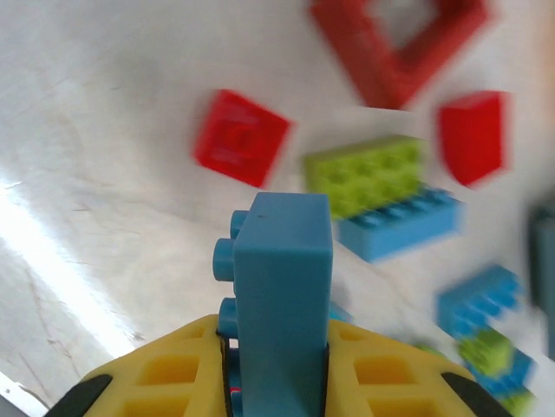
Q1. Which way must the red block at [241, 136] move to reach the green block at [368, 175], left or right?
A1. Right.

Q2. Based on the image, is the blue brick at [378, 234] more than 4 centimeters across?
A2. Nope.

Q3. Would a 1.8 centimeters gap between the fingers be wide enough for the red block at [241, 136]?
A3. Nope.

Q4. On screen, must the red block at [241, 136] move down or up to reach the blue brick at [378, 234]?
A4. Down.

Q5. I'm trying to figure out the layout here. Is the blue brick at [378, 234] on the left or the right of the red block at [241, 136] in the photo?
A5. Right.

